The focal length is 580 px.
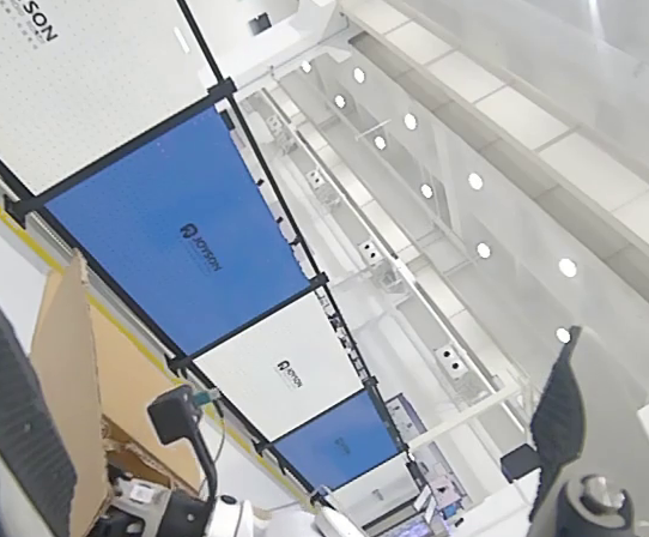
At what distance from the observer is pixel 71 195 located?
2648 mm

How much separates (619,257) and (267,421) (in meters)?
6.91

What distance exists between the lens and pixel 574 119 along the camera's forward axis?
9.73 meters

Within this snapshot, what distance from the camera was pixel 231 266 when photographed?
3.37 meters

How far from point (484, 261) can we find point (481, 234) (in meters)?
0.53

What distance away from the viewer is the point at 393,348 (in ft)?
30.43

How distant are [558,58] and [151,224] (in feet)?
28.07

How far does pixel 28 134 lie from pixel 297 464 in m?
3.85

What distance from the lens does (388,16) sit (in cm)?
1145.5

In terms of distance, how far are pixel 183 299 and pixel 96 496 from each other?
10.288 feet

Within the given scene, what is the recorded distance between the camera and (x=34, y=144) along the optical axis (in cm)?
242.9

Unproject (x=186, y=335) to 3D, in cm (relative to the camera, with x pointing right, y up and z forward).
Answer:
(-87.2, -42.0, 357.5)

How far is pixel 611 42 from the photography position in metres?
8.67

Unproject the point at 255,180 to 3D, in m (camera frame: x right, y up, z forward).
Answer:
(-0.362, 0.468, 3.060)

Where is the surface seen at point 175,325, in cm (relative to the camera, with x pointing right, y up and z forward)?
(-91.7, -35.0, 348.3)

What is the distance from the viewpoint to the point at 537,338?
9.91 metres

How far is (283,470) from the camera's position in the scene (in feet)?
17.35
